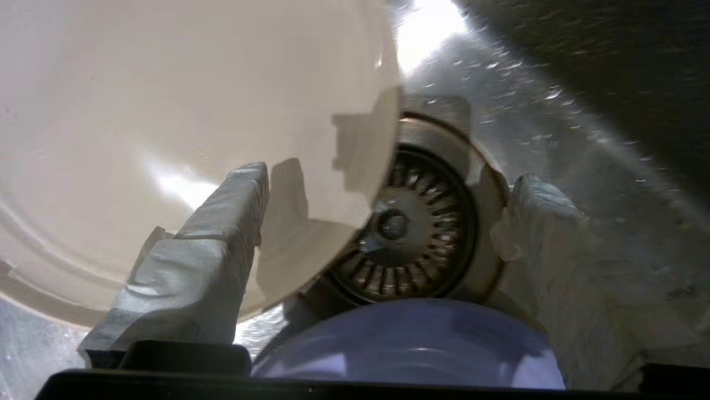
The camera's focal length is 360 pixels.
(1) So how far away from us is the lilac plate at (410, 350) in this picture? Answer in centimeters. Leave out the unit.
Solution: 14.6
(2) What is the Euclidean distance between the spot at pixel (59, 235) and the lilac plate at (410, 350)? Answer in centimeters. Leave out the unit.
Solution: 14.9
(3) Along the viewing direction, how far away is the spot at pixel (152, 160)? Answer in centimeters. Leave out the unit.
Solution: 14.7
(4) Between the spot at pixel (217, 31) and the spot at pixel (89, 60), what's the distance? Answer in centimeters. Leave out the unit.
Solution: 4.8
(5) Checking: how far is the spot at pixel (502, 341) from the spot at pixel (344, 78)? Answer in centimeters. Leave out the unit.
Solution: 12.7
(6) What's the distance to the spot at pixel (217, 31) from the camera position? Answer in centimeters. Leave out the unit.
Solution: 13.6
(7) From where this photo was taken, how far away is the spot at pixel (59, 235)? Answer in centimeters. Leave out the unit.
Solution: 14.1
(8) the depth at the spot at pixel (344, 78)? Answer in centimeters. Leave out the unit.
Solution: 13.8
